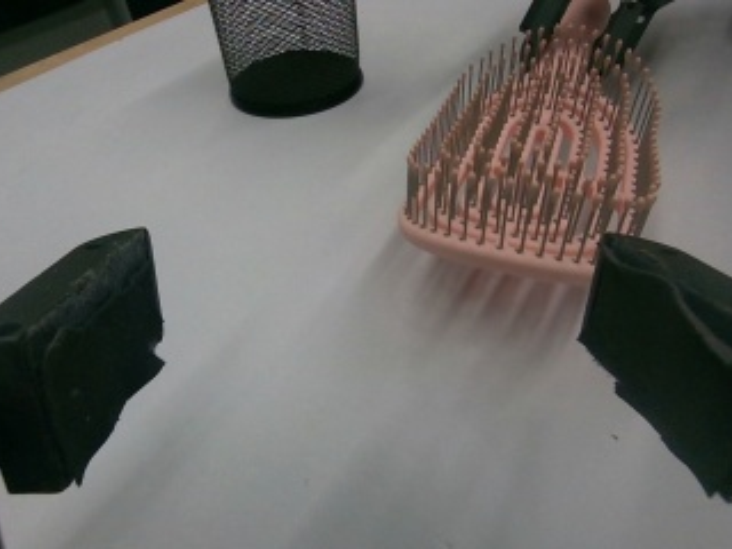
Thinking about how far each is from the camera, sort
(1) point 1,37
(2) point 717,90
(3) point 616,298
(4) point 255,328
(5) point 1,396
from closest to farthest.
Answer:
(5) point 1,396 < (3) point 616,298 < (4) point 255,328 < (2) point 717,90 < (1) point 1,37

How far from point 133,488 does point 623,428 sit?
0.433ft

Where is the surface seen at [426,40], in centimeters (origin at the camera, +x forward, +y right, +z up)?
(34.6, 4.2, 16.3)

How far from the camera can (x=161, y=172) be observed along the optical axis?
0.246 m

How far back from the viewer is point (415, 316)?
0.552 feet

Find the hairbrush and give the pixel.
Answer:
[540, 172]

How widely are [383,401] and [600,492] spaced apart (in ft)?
0.192

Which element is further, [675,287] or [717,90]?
[717,90]

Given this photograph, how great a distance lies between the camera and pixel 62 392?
6.4cm

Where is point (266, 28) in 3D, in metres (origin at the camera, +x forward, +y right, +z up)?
(0.258, -0.053, 0.130)

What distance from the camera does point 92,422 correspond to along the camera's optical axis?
7.1cm

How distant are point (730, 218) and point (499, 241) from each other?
113mm

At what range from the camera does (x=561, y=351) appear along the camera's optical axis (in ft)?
0.509

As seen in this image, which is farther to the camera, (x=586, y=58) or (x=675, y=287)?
(x=586, y=58)

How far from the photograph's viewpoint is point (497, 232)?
14.5 cm

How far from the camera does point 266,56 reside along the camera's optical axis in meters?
0.273

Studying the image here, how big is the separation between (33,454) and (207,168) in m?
0.202

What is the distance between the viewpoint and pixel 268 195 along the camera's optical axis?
225 mm
